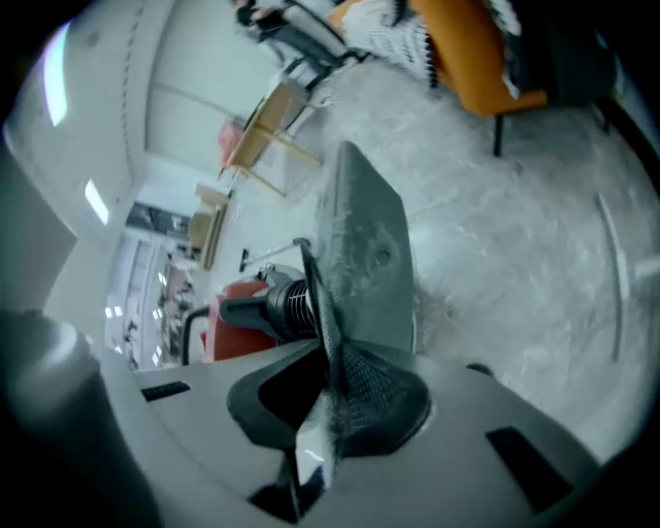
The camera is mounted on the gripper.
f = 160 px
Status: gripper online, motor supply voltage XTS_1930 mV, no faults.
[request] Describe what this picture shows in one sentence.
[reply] A fisheye wrist-camera view shows a gripper in front of a flat grey object and a black ribbed part, in a bright room with furniture and a person in the background.
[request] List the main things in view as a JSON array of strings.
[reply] ["gripper", "flat grey object", "black ribbed part", "red object", "orange seat", "black and white textile", "wooden furniture", "person", "ceiling lights", "grey floor"]
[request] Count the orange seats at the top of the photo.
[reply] There is one orange seat.
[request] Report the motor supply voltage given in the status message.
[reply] XTS_1930 mV
[request] How far back from the lens is the black ribbed nozzle seen at [289, 302]? Reply in plain English.
[reply] Close to 12.4 cm.
